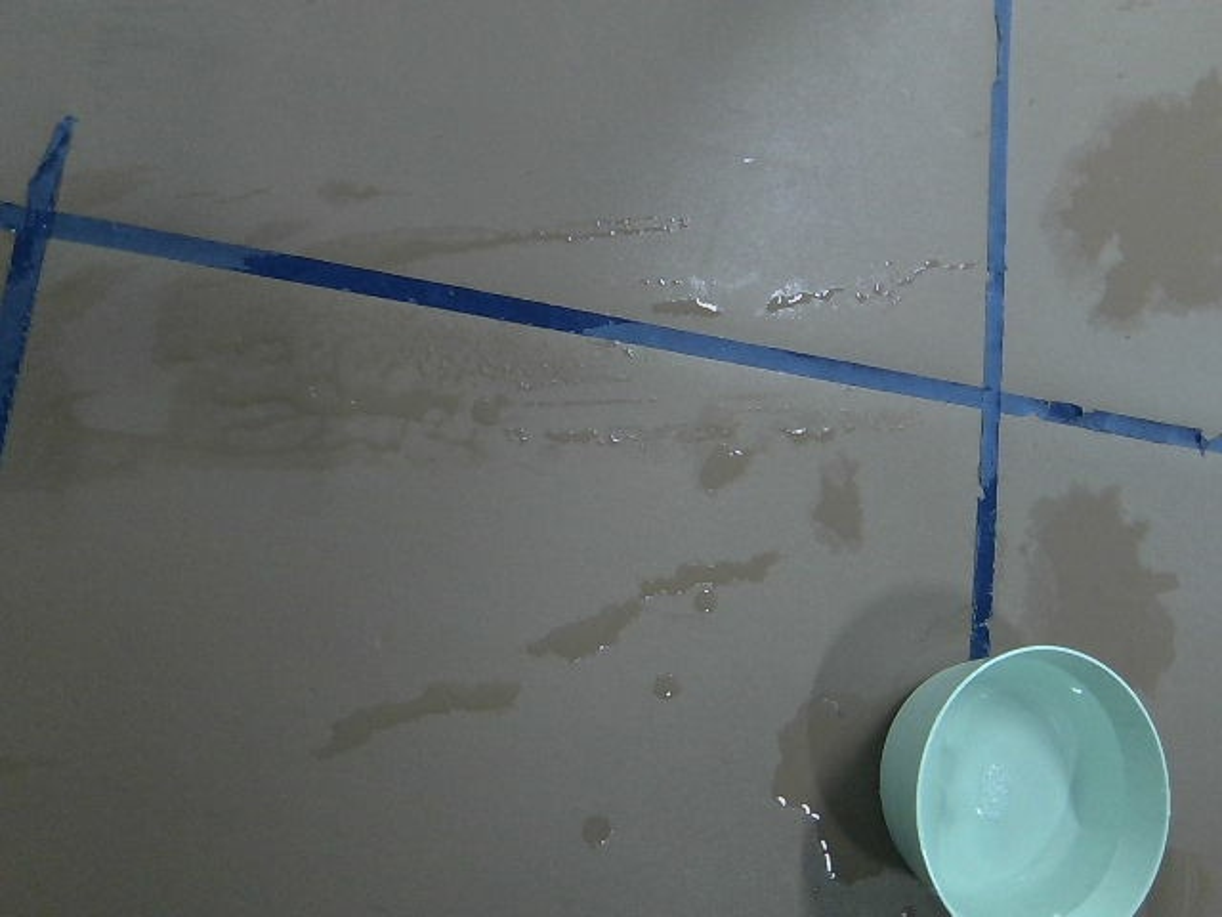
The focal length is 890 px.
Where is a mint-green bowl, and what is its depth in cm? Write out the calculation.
Pixel: (1024, 765)
Opposite edges: (881, 781), (1167, 781)
Span in the image = 1167 - 881 = 286 px
True span: about 12.0 cm
Depth = focal length * true span / span in the image = 890 * 12.0 / 286 = 37.3 cm
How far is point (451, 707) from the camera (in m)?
0.331
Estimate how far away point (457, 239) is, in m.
0.352
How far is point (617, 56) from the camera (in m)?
0.380
